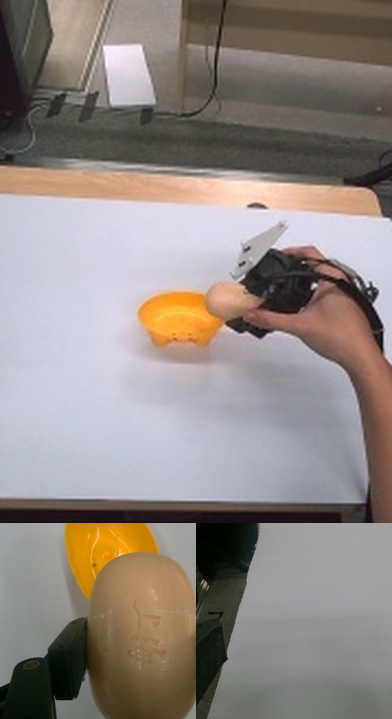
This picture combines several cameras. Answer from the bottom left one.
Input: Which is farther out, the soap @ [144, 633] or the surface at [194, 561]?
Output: the surface at [194, 561]
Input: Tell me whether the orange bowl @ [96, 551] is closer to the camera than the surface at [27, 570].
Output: yep
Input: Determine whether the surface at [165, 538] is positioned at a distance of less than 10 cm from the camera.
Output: nope
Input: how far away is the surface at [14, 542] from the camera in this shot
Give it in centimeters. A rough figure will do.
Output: approximately 22 cm
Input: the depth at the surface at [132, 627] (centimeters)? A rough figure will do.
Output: approximately 7 cm
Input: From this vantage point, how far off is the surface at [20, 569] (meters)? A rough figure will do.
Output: approximately 0.21 m
